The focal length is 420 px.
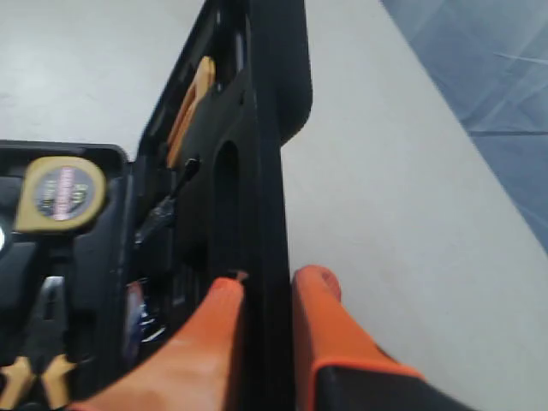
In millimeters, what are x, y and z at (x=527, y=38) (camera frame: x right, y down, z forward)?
(264, -154, 441)

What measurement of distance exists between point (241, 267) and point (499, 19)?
472 millimetres

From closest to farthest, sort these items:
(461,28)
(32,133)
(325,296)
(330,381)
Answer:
(330,381)
(325,296)
(32,133)
(461,28)

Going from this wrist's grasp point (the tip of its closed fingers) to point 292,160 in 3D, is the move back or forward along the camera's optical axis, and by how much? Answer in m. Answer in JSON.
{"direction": "forward", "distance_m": 0.284}

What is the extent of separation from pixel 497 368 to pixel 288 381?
1.164ft

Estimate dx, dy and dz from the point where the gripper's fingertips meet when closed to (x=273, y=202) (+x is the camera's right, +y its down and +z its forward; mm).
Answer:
(1, -28, -5)

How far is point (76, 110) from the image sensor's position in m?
0.373

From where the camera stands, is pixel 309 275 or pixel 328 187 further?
pixel 328 187

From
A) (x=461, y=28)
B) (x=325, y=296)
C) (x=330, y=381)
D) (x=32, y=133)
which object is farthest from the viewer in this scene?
(x=461, y=28)

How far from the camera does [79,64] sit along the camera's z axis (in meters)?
0.389

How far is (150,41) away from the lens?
16.24 inches

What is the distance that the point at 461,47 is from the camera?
510 millimetres

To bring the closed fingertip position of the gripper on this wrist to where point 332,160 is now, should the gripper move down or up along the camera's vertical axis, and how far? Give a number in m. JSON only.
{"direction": "up", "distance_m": 0.058}

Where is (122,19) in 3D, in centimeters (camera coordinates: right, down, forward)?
(-14.6, -16.4, 41.5)

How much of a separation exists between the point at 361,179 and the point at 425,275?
0.350ft

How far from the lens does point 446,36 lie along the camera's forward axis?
20.52 inches

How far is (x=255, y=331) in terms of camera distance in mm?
106

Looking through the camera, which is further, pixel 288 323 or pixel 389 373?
pixel 288 323

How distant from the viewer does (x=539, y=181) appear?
19.15 inches

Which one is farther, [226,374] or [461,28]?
[461,28]

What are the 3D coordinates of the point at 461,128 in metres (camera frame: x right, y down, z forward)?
(0.207, -0.064, 0.468)

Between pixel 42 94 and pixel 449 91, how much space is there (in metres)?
0.461

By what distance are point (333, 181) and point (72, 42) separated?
0.908 ft

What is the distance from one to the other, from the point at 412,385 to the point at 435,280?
35.7 cm

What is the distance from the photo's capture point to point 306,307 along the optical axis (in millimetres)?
94

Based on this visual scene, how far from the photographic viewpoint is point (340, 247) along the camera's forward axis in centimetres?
38.4

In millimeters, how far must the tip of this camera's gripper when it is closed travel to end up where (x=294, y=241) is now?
257
